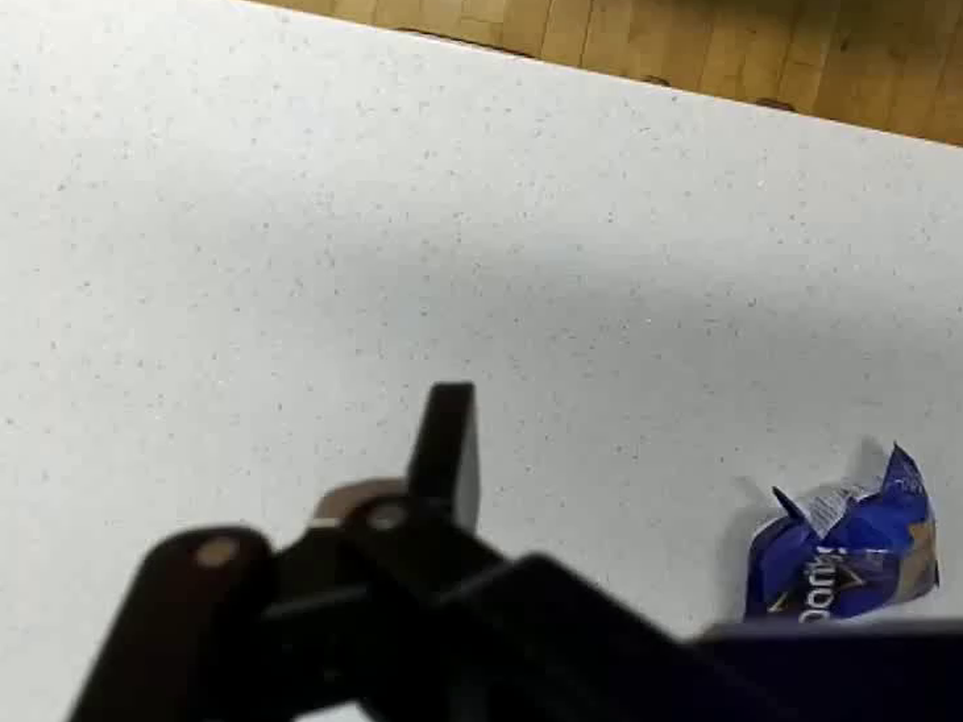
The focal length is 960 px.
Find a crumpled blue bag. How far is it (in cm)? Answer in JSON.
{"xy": [847, 556], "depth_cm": 54.0}
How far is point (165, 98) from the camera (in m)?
0.51
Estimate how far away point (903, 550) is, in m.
0.53
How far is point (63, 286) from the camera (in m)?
0.53
